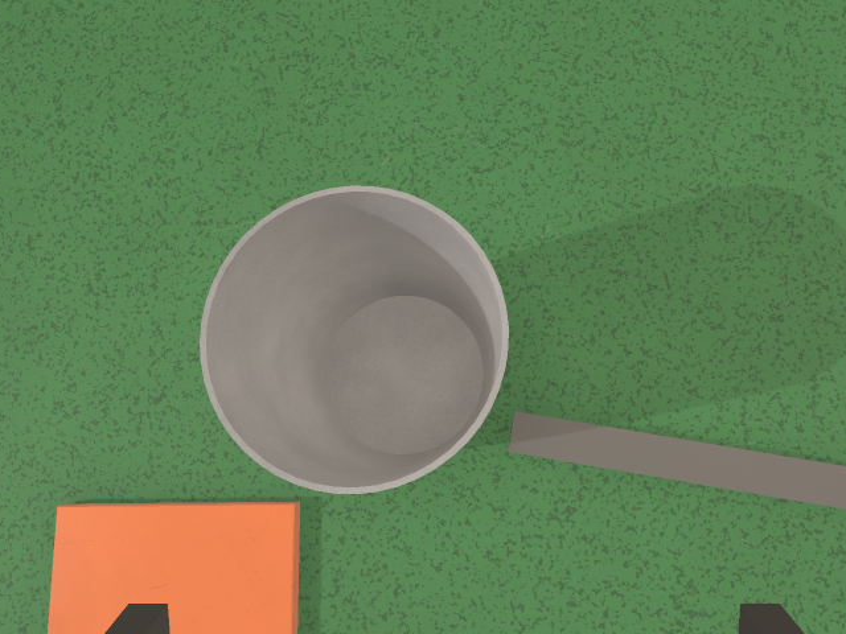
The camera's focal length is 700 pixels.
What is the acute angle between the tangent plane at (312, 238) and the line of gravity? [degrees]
roughly 1°
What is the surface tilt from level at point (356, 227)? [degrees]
roughly 89°
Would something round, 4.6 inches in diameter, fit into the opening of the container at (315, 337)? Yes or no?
no
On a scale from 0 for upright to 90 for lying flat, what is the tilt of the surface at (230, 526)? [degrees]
roughly 90°
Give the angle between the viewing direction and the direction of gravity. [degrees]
roughly 11°
